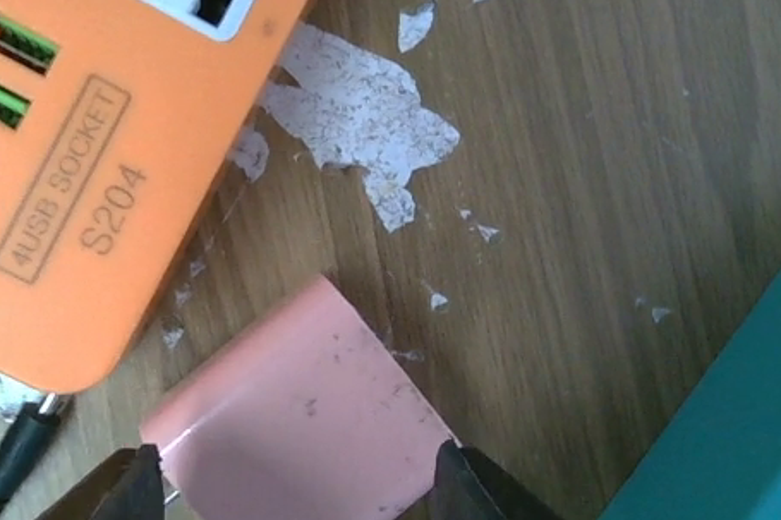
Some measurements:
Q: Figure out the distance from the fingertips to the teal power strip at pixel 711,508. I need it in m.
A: 0.084
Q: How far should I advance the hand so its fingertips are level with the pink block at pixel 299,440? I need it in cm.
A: 1.6
